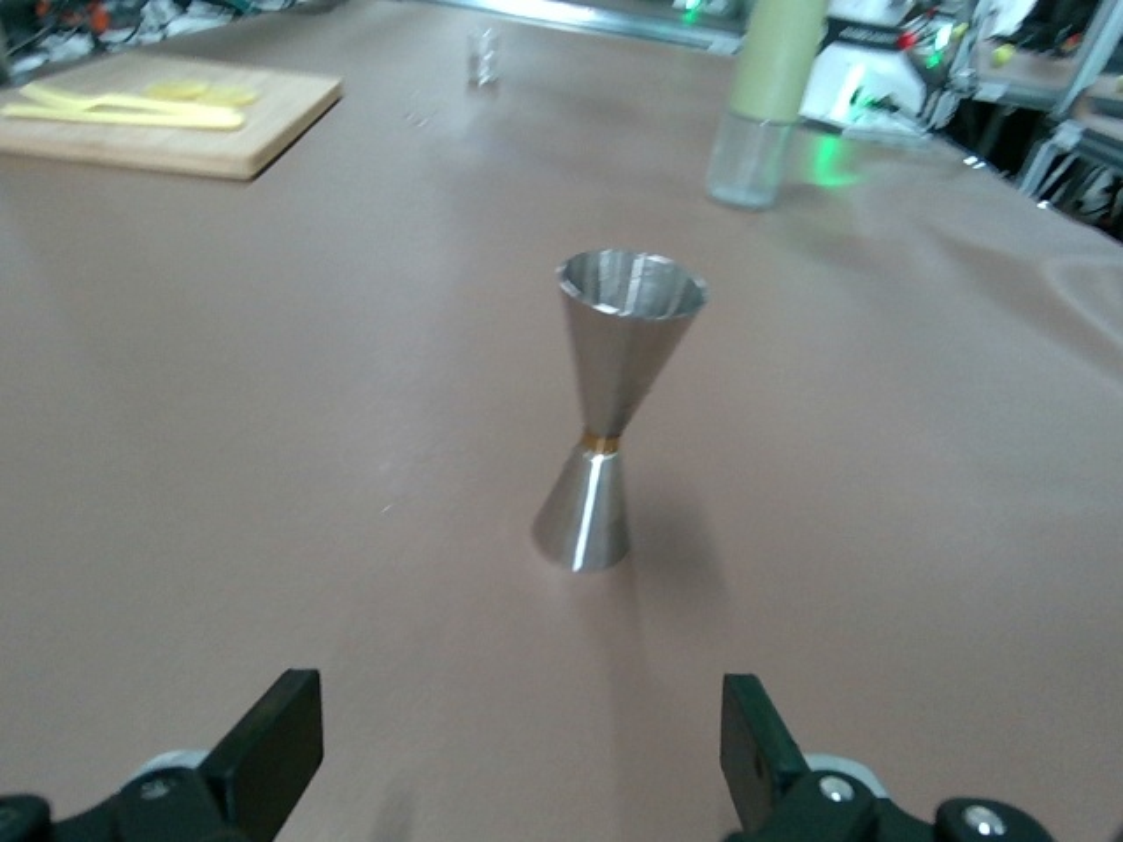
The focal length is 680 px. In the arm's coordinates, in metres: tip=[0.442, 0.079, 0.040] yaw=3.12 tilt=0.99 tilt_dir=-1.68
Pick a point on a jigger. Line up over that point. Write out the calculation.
Jigger: at (629, 349)
Where the gripper would land: (510, 788)
Error right in the image ≈ 0.026 m
Error up in the image ≈ 0.090 m
Image right, in the arm's axes = (cos(yaw), sin(yaw)) = (cos(3.12), sin(3.12)) = (-1.000, 0.022)
Image up, in the arm's axes = (-sin(yaw), cos(yaw)) = (-0.022, -1.000)
Move = error right · image right + error up · image up = 0.026 · (-1.000, 0.022) + 0.090 · (-0.022, -1.000) = (-0.028, -0.089) m
Target = tip + move = (0.442, 0.079) + (-0.028, -0.089) = (0.414, -0.010) m
Distance to move = √((-0.028)² + (-0.089)²) = 0.093 m
Lined up before the move (within 0.02 m)? 0.093 ≥ 0.02, so no
